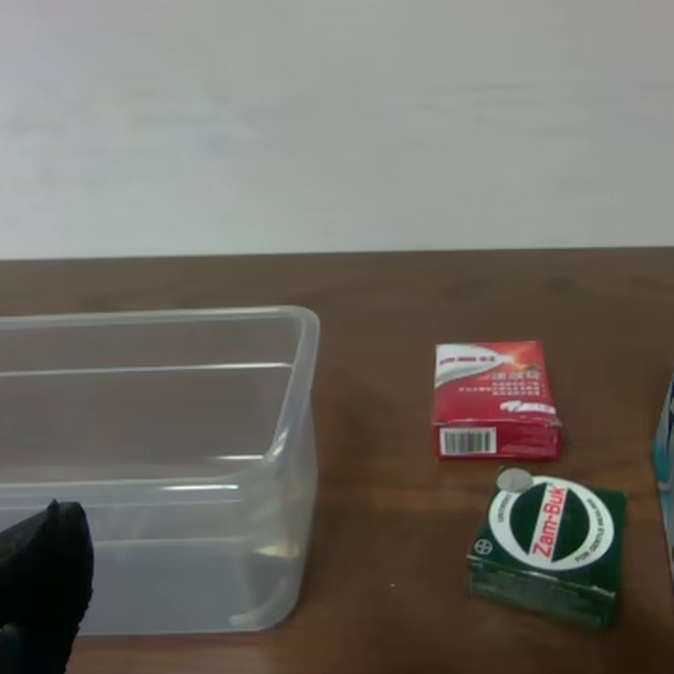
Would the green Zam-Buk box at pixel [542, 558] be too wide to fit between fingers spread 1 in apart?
yes
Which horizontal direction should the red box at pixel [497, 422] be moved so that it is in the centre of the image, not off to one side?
left
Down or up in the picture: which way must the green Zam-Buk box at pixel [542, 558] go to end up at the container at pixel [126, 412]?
up
